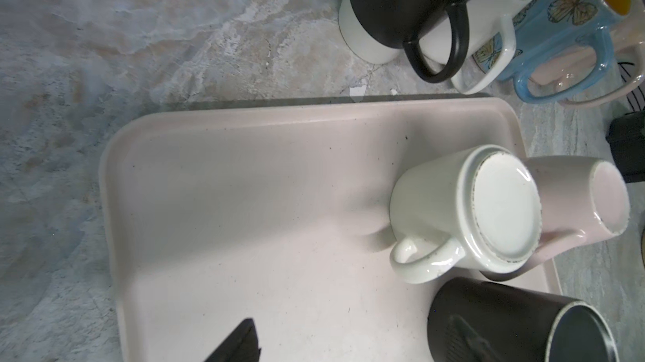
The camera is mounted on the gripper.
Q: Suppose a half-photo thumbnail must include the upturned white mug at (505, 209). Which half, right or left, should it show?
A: Right
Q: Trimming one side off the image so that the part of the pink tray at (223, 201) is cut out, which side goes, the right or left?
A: Left
